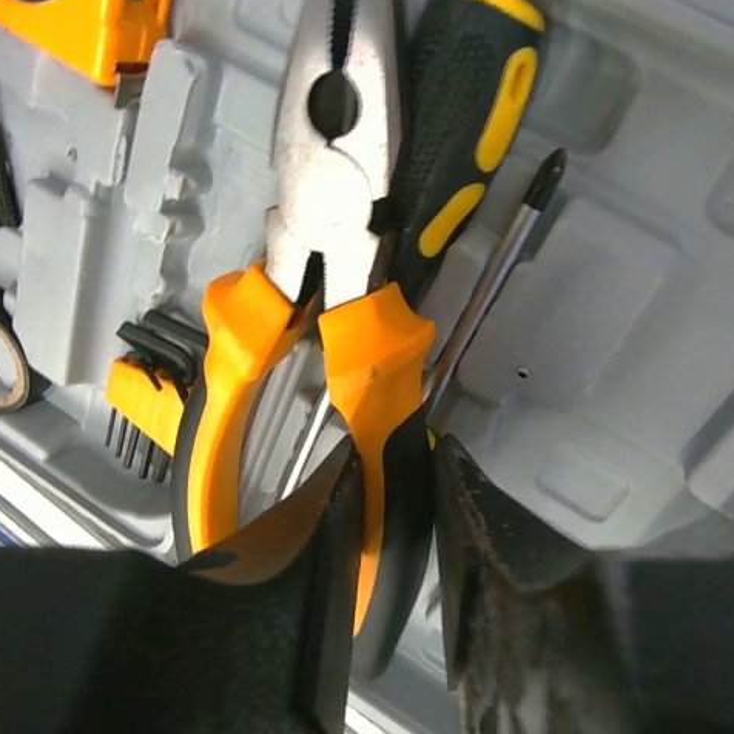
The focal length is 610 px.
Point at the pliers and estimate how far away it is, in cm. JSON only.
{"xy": [338, 124], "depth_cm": 11.1}
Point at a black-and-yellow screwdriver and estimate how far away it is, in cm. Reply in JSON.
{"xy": [475, 43], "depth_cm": 10.8}
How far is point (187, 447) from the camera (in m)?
0.14
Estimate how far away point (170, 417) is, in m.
0.18
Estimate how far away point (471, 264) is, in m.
0.13
